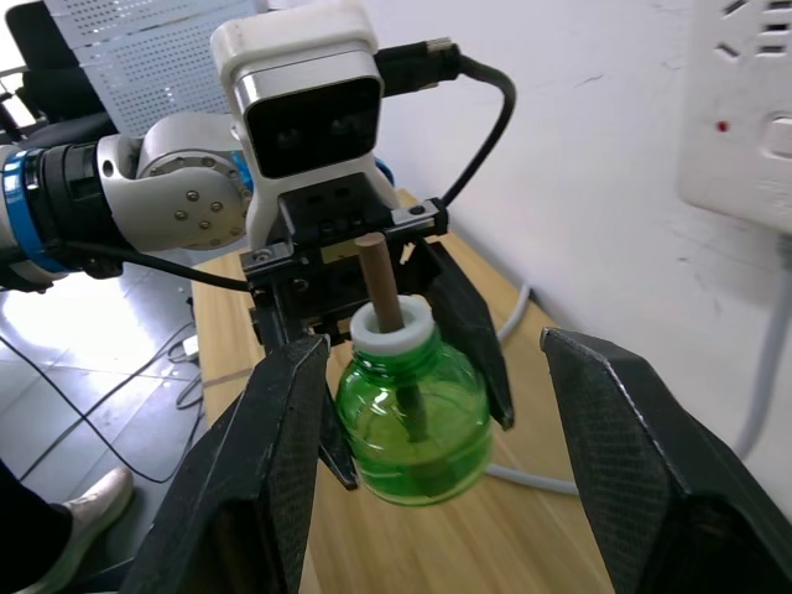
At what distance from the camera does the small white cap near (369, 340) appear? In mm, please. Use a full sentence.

Along the camera's viewing axis, the small white cap near (369, 340) is 121 mm out.

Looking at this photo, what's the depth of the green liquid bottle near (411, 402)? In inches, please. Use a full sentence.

The estimated depth of the green liquid bottle near (411, 402) from the camera is 4.9 in.

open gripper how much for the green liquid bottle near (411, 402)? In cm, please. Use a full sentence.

The width across the green liquid bottle near (411, 402) works out to 3.9 cm.

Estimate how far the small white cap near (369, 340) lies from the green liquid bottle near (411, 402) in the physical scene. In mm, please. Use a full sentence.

The direct distance between the green liquid bottle near (411, 402) and the small white cap near (369, 340) works out to 19 mm.

